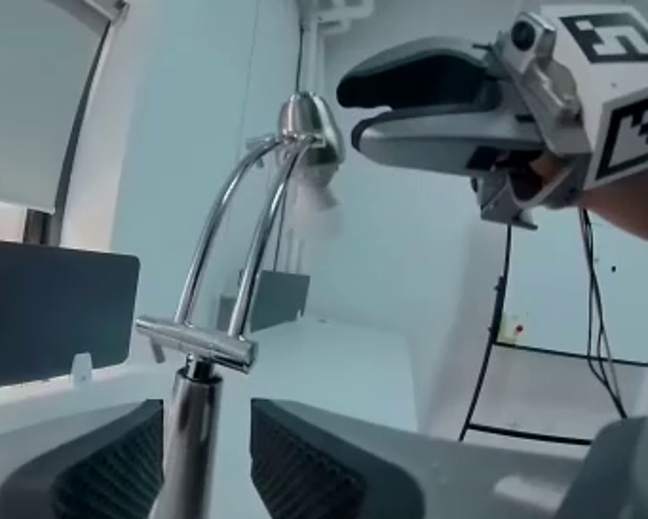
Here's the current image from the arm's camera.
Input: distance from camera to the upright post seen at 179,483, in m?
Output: Close to 0.101 meters.
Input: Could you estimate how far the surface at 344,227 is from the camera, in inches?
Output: 69.7 inches.
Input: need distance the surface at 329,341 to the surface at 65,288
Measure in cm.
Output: About 102.2 centimeters, straight-line.
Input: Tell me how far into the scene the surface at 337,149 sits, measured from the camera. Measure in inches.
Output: 9.1 inches or so.
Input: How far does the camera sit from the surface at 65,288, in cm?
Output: Depth: 34.1 centimeters.
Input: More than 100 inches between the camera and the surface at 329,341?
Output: no
